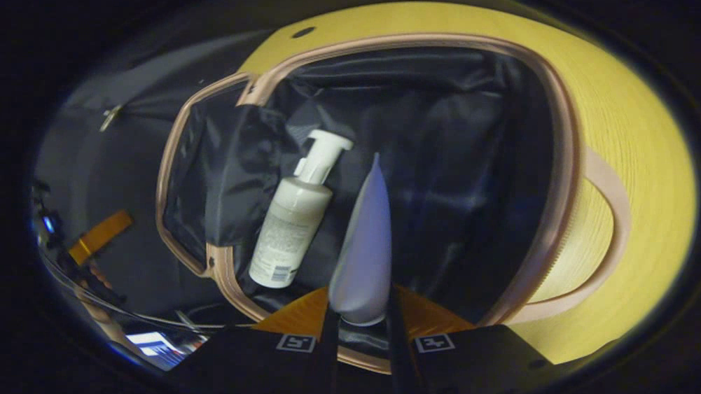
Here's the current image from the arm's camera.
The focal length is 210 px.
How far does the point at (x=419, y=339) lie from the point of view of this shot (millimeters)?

around 65 mm

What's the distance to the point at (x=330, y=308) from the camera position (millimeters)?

around 105 mm

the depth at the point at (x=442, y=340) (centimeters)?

around 6.1 cm

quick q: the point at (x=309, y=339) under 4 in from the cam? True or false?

true

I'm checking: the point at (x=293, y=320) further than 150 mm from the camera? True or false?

false

